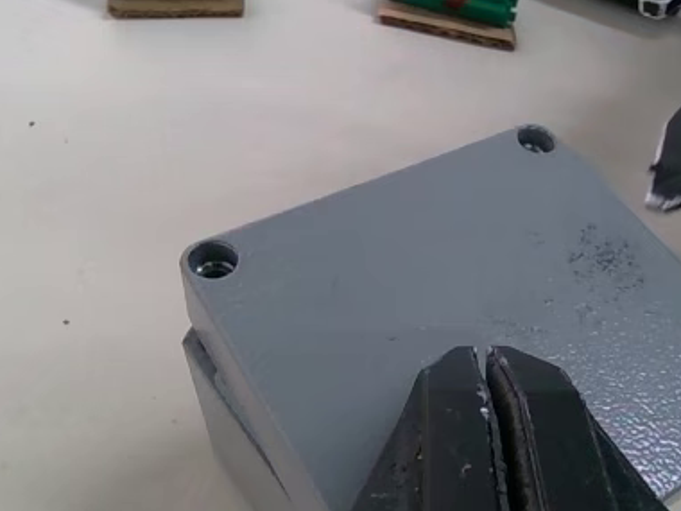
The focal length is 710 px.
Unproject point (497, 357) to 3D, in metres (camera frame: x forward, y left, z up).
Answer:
(0.093, -0.021, -0.014)

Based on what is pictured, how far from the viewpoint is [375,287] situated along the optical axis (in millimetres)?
112

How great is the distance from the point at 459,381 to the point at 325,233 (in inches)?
1.68

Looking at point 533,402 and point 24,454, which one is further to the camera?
point 24,454

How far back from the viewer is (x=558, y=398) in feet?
0.250

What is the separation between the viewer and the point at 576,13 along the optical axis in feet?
0.917

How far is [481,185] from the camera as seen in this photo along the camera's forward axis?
130 mm

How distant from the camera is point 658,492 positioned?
0.094m

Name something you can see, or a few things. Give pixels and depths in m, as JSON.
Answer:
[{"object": "lid", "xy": [486, 269], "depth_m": 0.117}]

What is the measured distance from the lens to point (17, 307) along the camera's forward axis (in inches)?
6.67

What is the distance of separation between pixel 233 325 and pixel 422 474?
0.151 ft

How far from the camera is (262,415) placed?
10.0cm

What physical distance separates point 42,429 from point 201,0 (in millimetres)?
153

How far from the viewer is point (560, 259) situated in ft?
0.394

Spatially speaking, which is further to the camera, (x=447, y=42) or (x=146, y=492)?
(x=447, y=42)

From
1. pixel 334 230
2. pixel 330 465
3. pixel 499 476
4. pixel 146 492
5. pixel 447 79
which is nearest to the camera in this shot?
pixel 499 476

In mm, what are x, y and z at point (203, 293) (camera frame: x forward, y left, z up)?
(109, 21, -6)

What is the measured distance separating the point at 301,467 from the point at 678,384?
0.060 m
